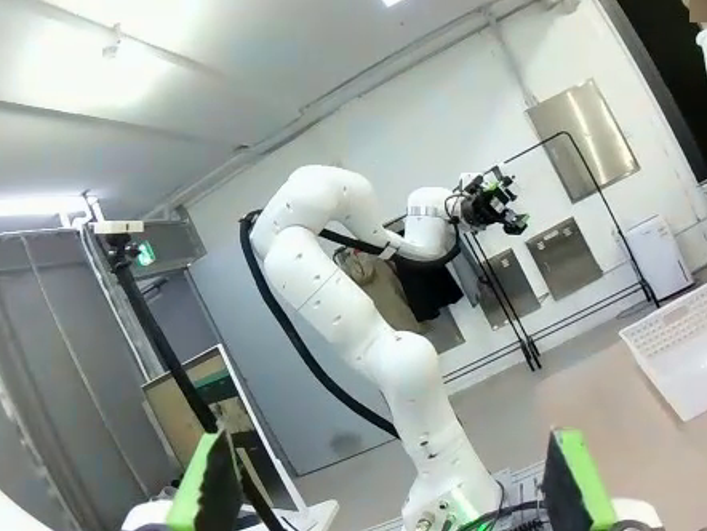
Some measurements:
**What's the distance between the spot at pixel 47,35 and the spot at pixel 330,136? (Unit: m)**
Estimated: 2.541 m.

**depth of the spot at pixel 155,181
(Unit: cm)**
Looks like 371.7 cm.

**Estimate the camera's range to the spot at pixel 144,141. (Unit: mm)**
That's 3083 mm.

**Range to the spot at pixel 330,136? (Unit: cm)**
Somewhere near 413.6 cm.

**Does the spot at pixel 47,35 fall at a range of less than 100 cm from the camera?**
nope

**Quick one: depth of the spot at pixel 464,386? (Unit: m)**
Roughly 4.219 m.

